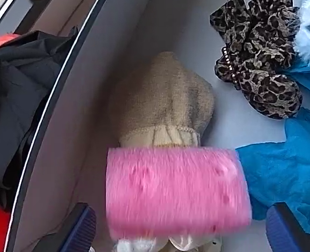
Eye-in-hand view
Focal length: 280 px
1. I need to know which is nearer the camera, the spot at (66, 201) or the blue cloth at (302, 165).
The blue cloth at (302, 165) is nearer the lens.
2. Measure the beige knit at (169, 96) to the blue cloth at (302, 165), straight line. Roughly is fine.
I'd say 100 mm.
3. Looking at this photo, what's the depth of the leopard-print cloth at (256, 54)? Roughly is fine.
Approximately 188 mm.
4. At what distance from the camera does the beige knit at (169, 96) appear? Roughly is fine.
185 mm from the camera.
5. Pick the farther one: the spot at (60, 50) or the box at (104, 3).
The spot at (60, 50), I'd say.
